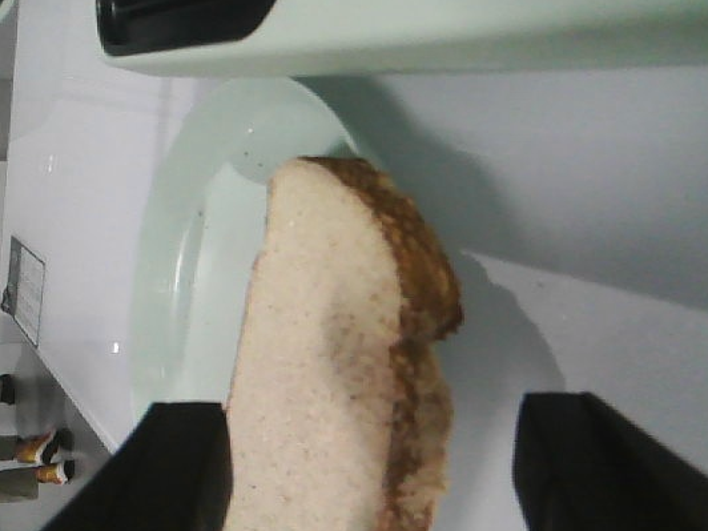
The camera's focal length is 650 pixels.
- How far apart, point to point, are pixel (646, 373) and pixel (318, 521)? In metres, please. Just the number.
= 0.081
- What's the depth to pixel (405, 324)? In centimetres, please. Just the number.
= 13.0
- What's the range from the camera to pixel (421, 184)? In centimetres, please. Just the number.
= 18.4
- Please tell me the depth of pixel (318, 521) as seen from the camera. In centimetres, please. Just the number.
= 15.6
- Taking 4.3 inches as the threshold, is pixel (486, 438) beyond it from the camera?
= yes
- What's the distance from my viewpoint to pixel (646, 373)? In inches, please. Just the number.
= 5.3
